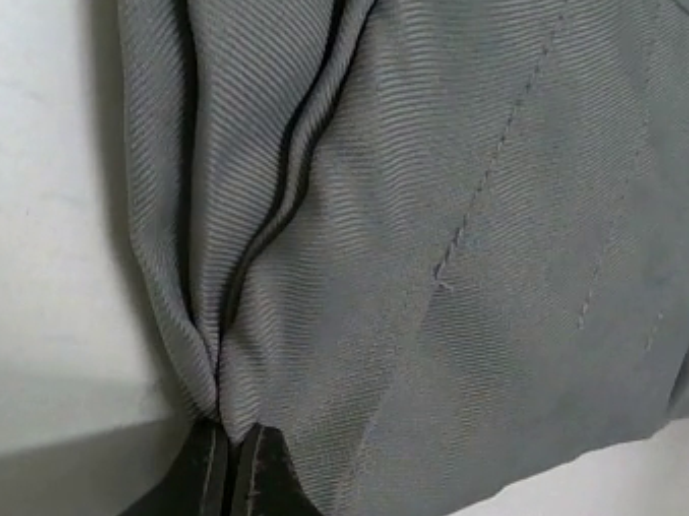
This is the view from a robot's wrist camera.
Estimate how far from the lens the surface at (x=297, y=177) is. Roughly is fine. Answer: It's roughly 14 cm from the lens.
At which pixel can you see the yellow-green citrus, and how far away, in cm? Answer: I can't tell, because I don't see any yellow-green citrus.
Has the surface at (x=594, y=59) got more than 9 cm of space between it and the camera? Answer: yes
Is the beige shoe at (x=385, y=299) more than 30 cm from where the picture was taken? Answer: I can't tell, because I don't see any beige shoe.
Do you have the soft pleated mid-grey garment in sight? Answer: yes
